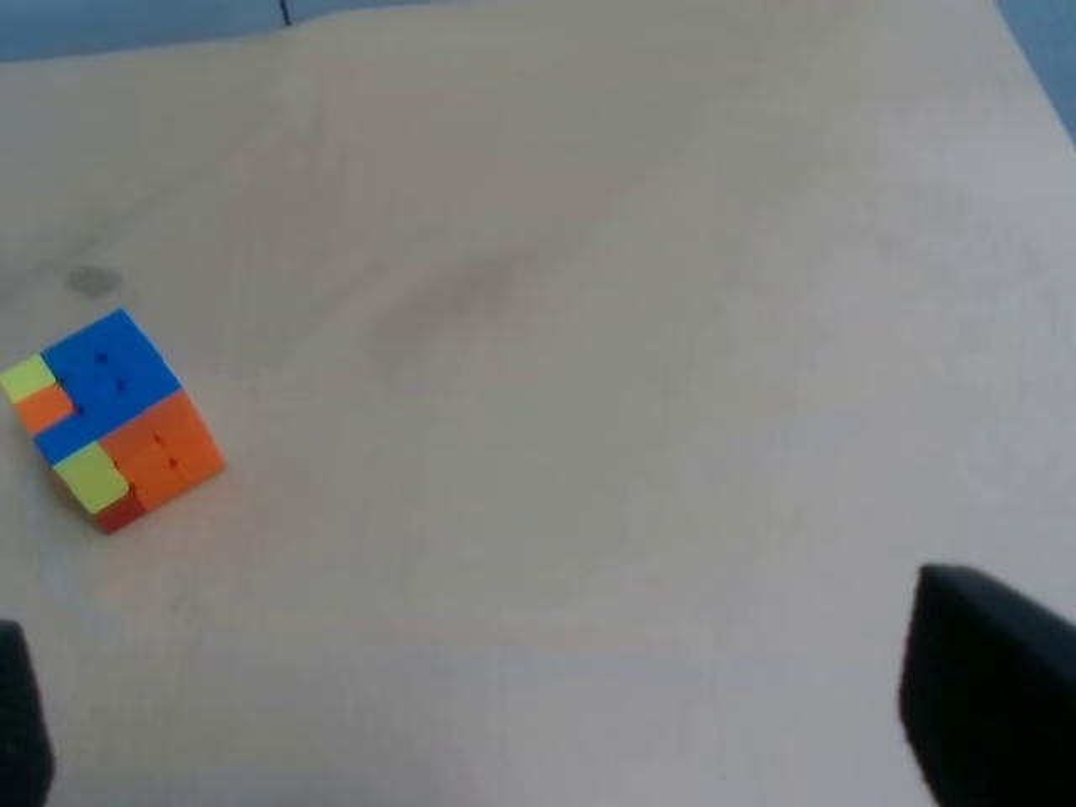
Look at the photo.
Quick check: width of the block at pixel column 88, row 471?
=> 0.019 m
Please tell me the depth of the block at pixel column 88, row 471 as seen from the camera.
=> 0.394 m
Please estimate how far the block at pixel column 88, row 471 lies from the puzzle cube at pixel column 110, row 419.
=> 0.022 m
